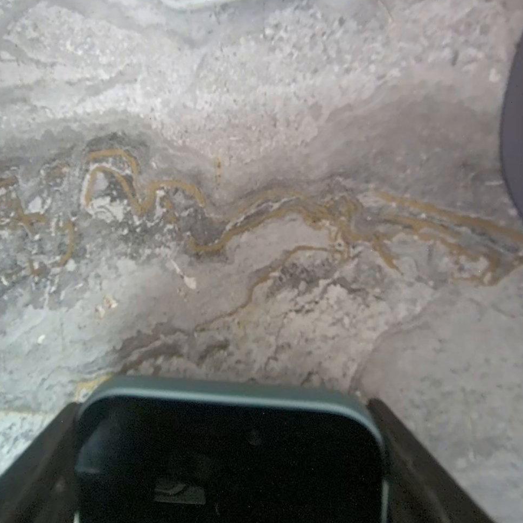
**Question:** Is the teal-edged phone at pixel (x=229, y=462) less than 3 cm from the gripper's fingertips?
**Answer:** Yes.

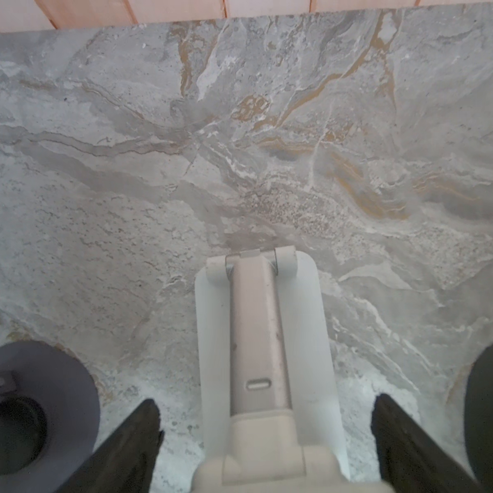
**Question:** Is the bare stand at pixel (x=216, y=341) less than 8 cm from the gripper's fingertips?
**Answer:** Yes.

